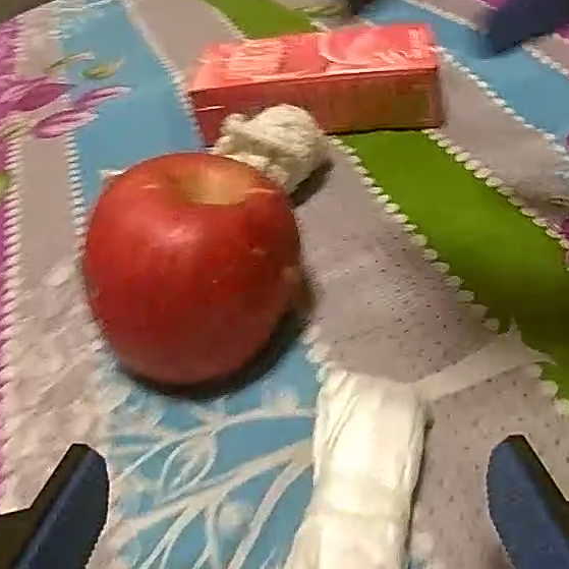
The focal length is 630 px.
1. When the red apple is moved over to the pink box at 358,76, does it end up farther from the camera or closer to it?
farther
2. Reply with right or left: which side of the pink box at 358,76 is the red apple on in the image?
left
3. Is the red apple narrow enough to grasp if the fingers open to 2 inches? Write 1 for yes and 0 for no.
0
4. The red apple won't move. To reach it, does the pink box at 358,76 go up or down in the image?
down
